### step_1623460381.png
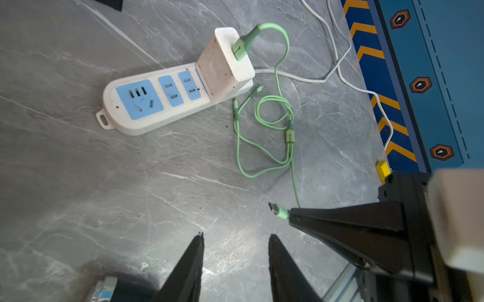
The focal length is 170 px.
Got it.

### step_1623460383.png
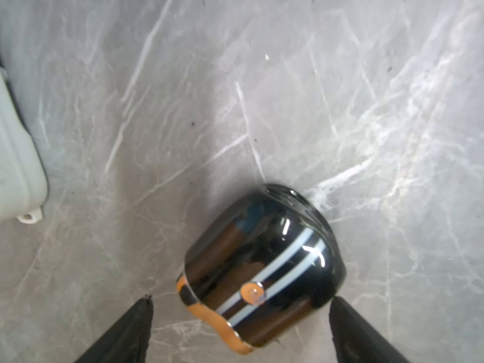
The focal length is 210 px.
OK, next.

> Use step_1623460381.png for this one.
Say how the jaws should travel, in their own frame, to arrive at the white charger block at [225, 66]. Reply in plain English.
About 0.012 m left, 0.080 m up and 0.129 m forward.
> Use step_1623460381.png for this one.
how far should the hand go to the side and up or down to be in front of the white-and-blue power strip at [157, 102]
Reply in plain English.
0.085 m left and 0.047 m up should do it.
